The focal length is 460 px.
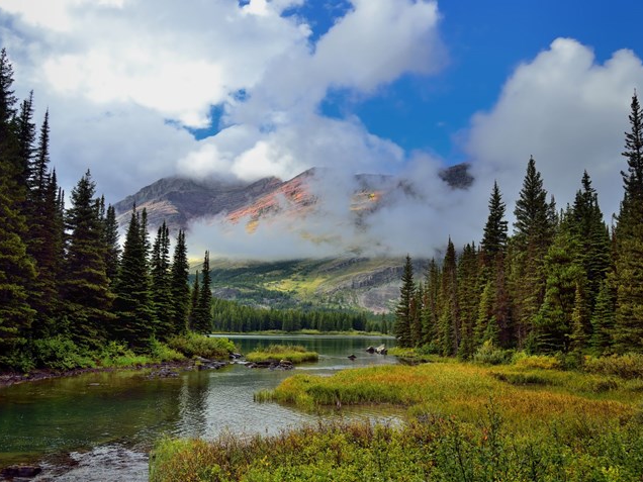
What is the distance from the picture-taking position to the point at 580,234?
6131 centimetres

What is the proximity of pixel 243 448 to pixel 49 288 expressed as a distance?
145ft

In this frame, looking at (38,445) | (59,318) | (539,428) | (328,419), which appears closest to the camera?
(539,428)

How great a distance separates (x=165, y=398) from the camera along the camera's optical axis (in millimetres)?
36436

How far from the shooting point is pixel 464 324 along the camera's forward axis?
74.3 meters

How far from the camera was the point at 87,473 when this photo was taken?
57.6 feet

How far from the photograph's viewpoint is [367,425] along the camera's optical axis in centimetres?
1758

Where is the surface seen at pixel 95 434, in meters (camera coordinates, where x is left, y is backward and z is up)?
(11.82, -24.12, -10.10)

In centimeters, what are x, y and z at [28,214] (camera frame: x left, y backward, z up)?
(3199, -5041, 287)

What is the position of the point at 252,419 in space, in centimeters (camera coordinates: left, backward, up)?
(424, -2826, -1097)

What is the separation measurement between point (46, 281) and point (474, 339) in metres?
57.2

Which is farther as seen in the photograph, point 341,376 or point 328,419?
point 341,376

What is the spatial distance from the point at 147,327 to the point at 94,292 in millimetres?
11137

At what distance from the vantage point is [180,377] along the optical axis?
173 ft

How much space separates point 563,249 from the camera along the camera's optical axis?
49936 mm

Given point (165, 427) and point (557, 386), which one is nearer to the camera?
point (165, 427)

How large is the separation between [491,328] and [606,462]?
2226 inches

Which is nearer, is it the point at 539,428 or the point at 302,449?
the point at 302,449

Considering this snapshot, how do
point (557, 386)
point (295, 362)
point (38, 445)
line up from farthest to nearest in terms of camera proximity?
point (295, 362) > point (557, 386) > point (38, 445)

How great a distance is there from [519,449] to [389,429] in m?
5.97

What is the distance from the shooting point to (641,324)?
129ft

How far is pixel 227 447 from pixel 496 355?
47.8m

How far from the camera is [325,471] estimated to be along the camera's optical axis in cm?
1148
